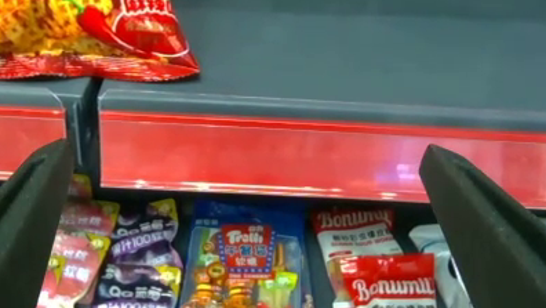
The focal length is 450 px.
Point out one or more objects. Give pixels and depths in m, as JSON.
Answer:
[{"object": "red snack bags", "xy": [51, 4], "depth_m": 0.186}]

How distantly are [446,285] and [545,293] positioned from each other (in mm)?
503

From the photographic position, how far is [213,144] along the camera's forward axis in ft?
0.664

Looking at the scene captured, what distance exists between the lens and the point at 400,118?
0.690ft

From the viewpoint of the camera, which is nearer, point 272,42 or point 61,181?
point 61,181

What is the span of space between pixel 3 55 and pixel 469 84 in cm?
22.4

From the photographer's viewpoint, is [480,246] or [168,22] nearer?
[480,246]

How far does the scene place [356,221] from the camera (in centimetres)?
59.7

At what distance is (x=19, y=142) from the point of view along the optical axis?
198mm

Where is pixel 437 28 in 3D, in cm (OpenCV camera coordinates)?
(9.5, -7.3, 28.7)

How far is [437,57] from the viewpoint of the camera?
260 millimetres

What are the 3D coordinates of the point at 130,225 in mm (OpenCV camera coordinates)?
(-183, 92, 558)

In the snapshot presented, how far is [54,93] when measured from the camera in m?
0.203

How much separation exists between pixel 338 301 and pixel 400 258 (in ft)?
0.297

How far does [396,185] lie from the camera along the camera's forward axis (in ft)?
0.705

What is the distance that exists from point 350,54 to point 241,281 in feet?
1.073

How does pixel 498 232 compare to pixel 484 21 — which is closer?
pixel 498 232

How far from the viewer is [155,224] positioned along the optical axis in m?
0.561
